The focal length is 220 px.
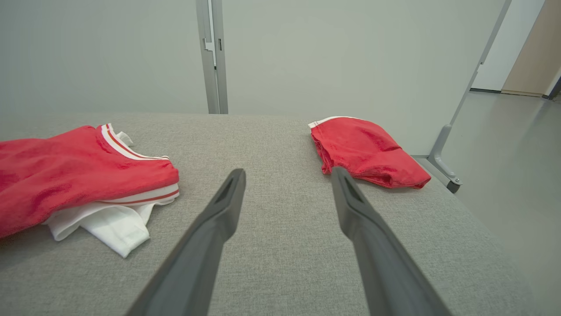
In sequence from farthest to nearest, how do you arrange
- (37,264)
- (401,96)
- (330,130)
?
(401,96) → (330,130) → (37,264)

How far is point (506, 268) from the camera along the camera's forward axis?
22.8 cm

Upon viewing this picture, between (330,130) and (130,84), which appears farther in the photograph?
(130,84)

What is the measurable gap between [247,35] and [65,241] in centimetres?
70.9

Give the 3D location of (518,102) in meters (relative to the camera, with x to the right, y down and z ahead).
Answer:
(3.294, -0.756, 2.807)

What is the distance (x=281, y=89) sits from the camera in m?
0.816

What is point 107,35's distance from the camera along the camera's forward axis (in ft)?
2.187

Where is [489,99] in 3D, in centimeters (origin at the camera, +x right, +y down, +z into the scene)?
(288.6, -78.3, 284.8)

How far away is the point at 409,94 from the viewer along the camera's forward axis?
2.790 ft

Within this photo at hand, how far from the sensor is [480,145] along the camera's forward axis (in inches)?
70.65

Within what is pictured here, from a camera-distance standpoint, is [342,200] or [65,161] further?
[65,161]

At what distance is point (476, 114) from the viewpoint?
94.58 inches

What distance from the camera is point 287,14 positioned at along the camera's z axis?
0.686 metres

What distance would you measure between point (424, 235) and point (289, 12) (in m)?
0.714

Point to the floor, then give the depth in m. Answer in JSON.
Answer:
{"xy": [517, 175], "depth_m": 1.361}

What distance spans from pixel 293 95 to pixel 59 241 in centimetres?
75.2

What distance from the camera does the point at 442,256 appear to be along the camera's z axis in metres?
0.232

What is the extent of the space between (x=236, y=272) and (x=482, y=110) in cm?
340.9
